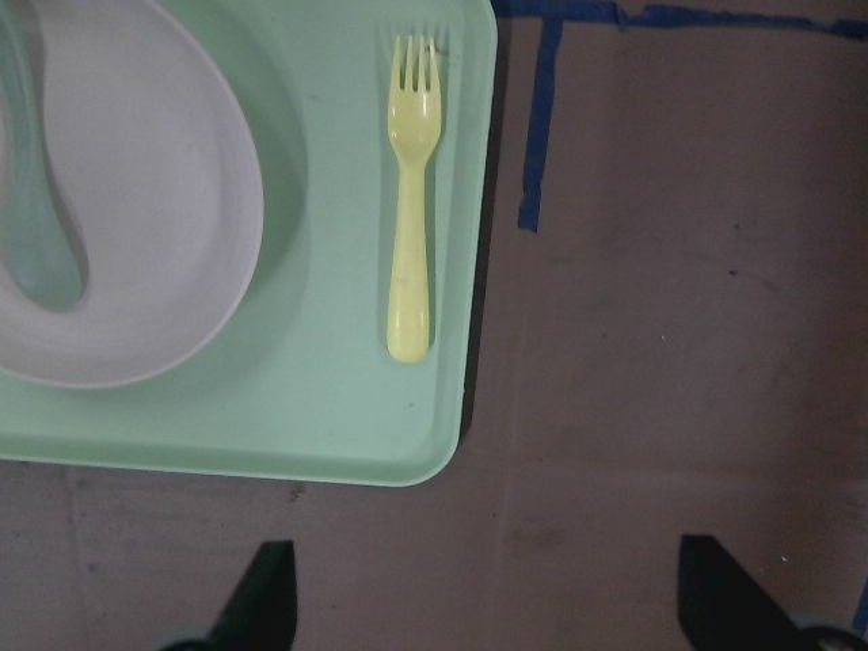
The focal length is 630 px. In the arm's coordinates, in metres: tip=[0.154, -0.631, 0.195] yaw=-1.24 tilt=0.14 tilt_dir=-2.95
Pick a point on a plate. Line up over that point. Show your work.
Plate: at (152, 152)
Where the gripper would land: (466, 355)
Error right in the picture ≈ -0.153 m
Error up in the picture ≈ 0.106 m
Picture right, in the arm's axes = (cos(yaw), sin(yaw)) = (cos(-1.24), sin(-1.24)) = (0.325, -0.946)
Picture up, in the arm's axes = (-sin(yaw), cos(yaw)) = (0.946, 0.325)
Move = error right × picture right + error up × picture up = -0.153 × (0.325, -0.946) + 0.106 × (0.946, 0.325) = (0.051, 0.179) m
New position = tip + move = (0.154, -0.631) + (0.051, 0.179) = (0.205, -0.452) m
Distance to move = √(0.051² + 0.179²) = 0.186 m
Lined up before moving (within 0.02 m)? 0.186 ≥ 0.02, so no
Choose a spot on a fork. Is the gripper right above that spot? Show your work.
Fork: at (414, 94)
Where the gripper would land: (466, 355)
Error right in the picture ≈ -0.025 m
Error up in the picture ≈ 0.131 m
Picture right, in the arm's axes = (cos(yaw), sin(yaw)) = (cos(-1.24), sin(-1.24)) = (0.325, -0.946)
Picture up, in the arm's axes = (-sin(yaw), cos(yaw)) = (0.946, 0.325)
Move = error right × picture right + error up × picture up = -0.025 × (0.325, -0.946) + 0.131 × (0.946, 0.325) = (0.116, 0.066) m
New position = tip + move = (0.154, -0.631) + (0.116, 0.066) = (0.270, -0.565) m
Distance to move = √(0.116² + 0.066²) = 0.133 m
Lined up (within 0.02 m)? 0.133 ≥ 0.02, so no
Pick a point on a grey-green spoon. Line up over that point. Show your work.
Grey-green spoon: at (37, 243)
Where the gripper would land: (466, 355)
Error right in the picture ≈ -0.211 m
Error up in the picture ≈ 0.064 m
Picture right, in the arm's axes = (cos(yaw), sin(yaw)) = (cos(-1.24), sin(-1.24)) = (0.325, -0.946)
Picture up, in the arm's axes = (-sin(yaw), cos(yaw)) = (0.946, 0.325)
Move = error right × picture right + error up × picture up = -0.211 × (0.325, -0.946) + 0.064 × (0.946, 0.325) = (-0.008, 0.220) m
New position = tip + move = (0.154, -0.631) + (-0.008, 0.220) = (0.146, -0.411) m
Distance to move = √((-0.008)² + 0.220²) = 0.220 m
Lined up before moving (within 0.02 m)? 0.220 ≥ 0.02, so no
